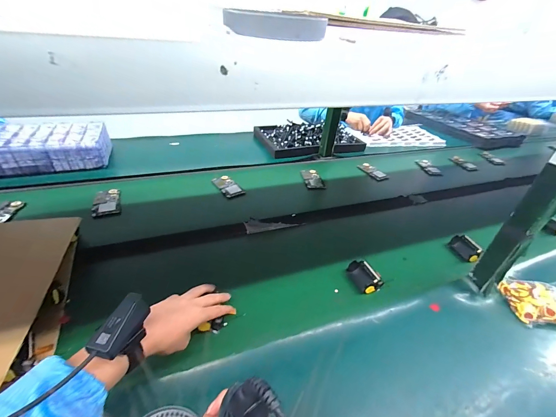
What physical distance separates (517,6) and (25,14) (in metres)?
2.437

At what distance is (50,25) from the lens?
0.679 ft

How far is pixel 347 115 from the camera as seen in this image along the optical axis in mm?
1335

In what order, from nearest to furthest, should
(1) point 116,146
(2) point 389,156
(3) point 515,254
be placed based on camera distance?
(3) point 515,254
(1) point 116,146
(2) point 389,156

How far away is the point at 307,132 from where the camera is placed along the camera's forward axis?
3.667 ft

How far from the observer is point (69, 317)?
0.515m

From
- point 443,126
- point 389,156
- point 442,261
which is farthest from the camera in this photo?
point 443,126

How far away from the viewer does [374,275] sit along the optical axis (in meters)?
0.610

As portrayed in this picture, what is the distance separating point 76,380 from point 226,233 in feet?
1.480

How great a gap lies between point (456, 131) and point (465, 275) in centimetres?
107.7

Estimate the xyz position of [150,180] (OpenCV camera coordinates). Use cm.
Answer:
(-51.2, -11.1, 111.0)

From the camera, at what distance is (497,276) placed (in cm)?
56.7

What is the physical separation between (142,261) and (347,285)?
1.513 feet

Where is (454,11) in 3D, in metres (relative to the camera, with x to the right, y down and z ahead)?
(1.183, -1.316, 1.849)

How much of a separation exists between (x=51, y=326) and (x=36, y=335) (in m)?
0.031

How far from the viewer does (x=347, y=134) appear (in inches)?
47.24

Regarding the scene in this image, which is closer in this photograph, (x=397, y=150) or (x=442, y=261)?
(x=442, y=261)

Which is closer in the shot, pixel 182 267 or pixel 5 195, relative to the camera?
pixel 182 267

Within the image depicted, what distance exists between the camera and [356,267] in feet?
2.072

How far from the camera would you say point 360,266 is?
63.4 cm

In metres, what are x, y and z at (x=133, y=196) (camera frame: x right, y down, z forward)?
(-0.576, -0.047, 1.103)

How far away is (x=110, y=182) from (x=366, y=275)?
982mm

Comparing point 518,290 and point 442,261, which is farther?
point 442,261
